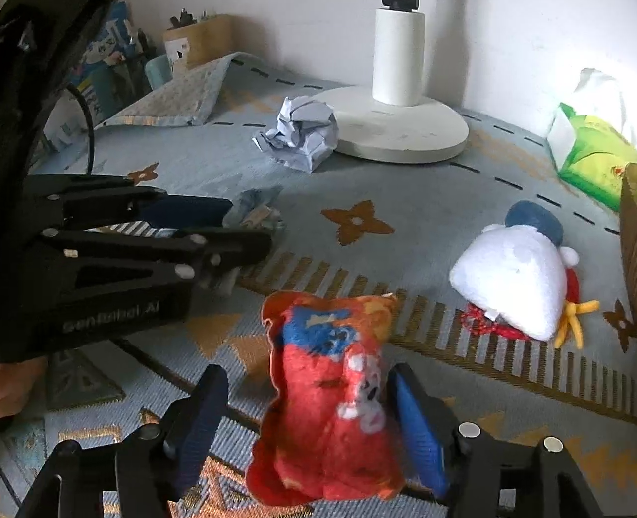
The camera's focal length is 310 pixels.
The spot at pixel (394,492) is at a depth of 77 mm.
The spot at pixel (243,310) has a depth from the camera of 141 mm.
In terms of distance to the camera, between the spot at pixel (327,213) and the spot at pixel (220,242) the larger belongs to the spot at pixel (327,213).
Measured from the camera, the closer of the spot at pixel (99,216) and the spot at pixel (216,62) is the spot at pixel (99,216).
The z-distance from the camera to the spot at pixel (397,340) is 128 mm.
